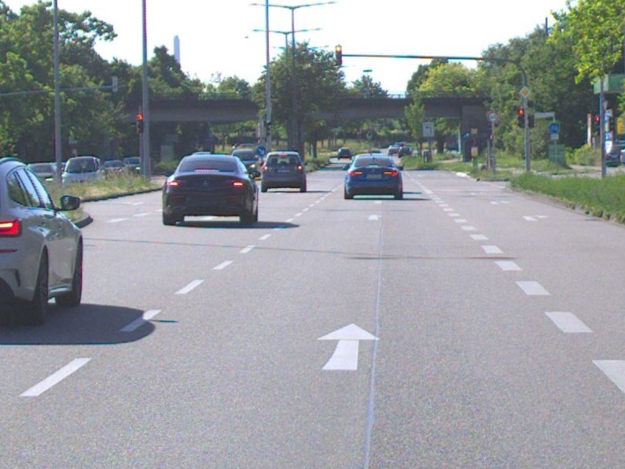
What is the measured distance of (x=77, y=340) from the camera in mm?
21883

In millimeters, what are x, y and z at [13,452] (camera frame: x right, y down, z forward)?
(-1525, 1106, 13851)

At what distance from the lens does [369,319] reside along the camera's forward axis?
24.3 meters

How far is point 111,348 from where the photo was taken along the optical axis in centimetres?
2097

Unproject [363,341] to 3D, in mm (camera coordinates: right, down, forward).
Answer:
(411, 851, 21703)

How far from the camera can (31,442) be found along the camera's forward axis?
46.9 feet

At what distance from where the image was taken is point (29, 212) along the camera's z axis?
22.3 m

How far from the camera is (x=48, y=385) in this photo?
58.4ft

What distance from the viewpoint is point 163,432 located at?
48.8ft

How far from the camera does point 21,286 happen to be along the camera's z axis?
22038 mm

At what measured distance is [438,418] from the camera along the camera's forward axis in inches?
610
